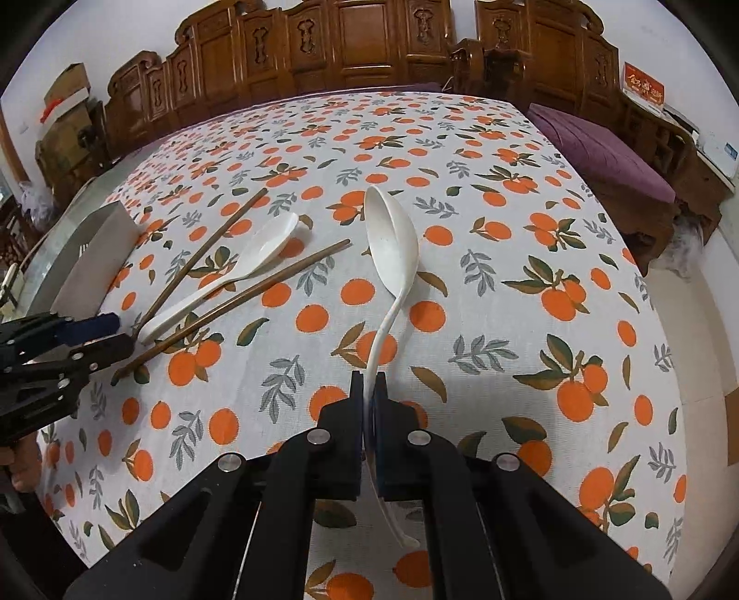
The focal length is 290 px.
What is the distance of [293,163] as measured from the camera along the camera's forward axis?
11.27 inches

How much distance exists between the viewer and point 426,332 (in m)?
0.156

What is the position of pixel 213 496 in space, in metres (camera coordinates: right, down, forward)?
(-0.038, 0.046, 0.051)

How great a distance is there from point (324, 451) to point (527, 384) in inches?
4.51

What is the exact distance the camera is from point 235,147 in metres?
0.357

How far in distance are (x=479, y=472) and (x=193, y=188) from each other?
40.2cm

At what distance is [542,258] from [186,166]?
50.5cm

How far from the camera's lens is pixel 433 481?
0.060 meters

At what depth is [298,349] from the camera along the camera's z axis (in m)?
0.157

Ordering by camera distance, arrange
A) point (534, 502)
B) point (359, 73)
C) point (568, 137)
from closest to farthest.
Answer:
point (534, 502)
point (568, 137)
point (359, 73)

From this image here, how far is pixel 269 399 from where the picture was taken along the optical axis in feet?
0.465

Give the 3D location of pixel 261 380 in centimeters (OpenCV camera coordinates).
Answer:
(-5.9, 3.8, 14.8)

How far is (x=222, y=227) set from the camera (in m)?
0.230

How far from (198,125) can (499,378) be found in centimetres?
151.2

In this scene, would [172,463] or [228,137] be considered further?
[228,137]

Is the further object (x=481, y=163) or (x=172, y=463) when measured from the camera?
(x=481, y=163)

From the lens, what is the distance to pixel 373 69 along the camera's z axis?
83.2 centimetres

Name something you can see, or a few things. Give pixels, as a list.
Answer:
- large white spoon (393,249)
